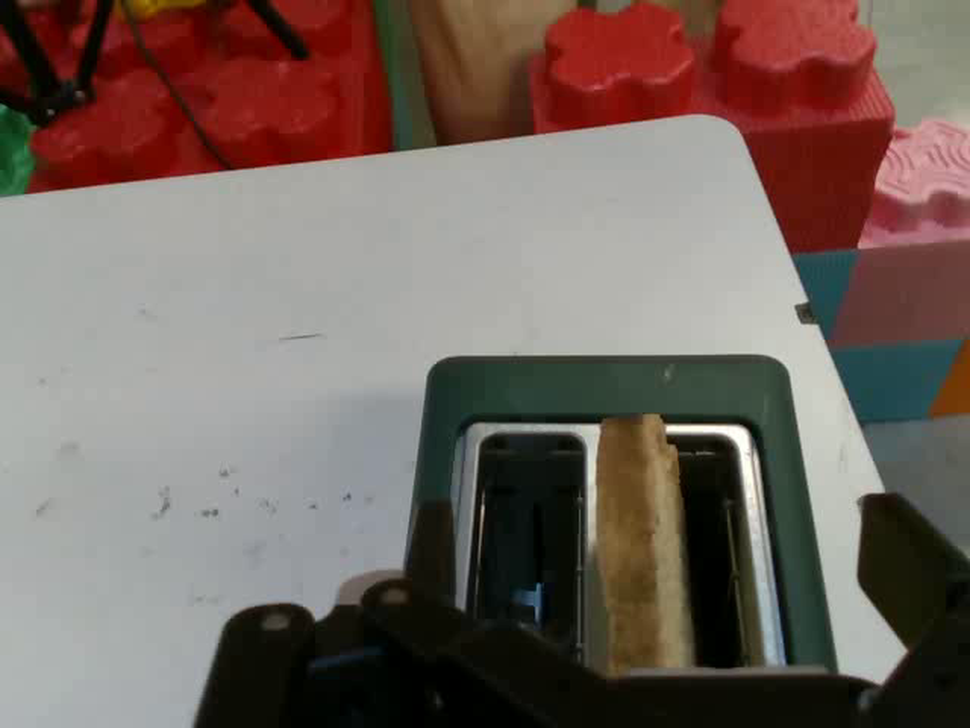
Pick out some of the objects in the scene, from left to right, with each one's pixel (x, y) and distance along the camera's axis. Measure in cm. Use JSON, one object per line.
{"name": "green plastic object", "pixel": [17, 161], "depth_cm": 84.5}
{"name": "red plastic block", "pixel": [134, 129], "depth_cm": 78.4}
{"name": "red plastic block", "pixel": [261, 112], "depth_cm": 78.0}
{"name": "green plastic object", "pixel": [413, 126], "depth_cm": 113.1}
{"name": "red plastic block", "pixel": [634, 62], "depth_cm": 81.9}
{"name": "bread slice", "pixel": [641, 563], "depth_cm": 21.1}
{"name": "green plastic object", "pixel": [754, 393], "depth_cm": 30.8}
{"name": "red plastic block", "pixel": [797, 79], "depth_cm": 79.6}
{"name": "pink plastic block", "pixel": [905, 293], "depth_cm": 95.9}
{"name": "pink plastic block", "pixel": [922, 196], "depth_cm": 89.4}

